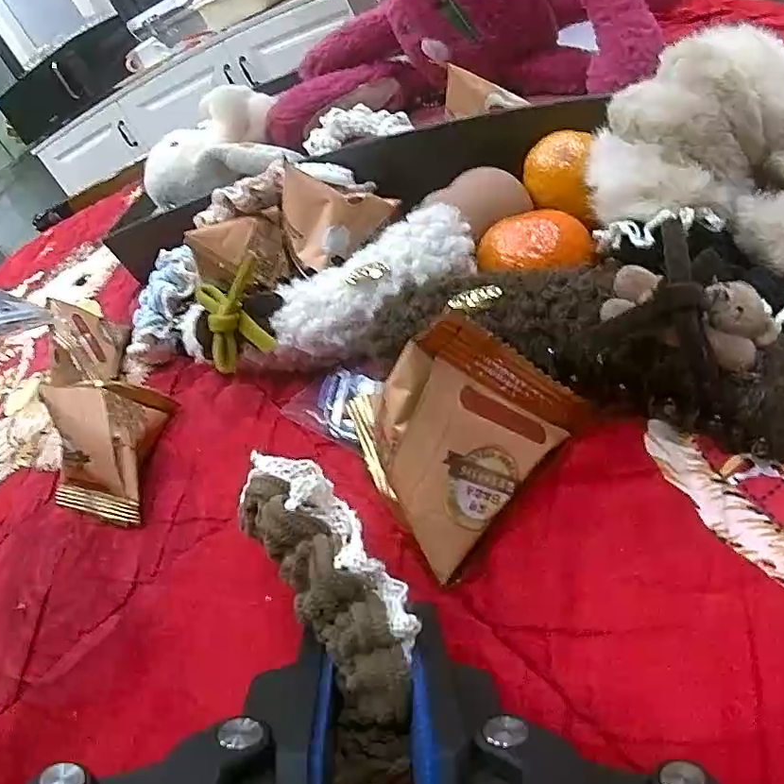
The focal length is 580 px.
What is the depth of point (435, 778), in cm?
7.2
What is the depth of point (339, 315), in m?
0.176
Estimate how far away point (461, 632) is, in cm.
12.9
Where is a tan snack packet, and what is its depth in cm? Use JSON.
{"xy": [468, 419], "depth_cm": 12.1}
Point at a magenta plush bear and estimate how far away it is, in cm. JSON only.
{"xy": [483, 9], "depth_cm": 22.8}
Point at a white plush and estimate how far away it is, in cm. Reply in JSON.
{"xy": [724, 129], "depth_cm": 11.4}
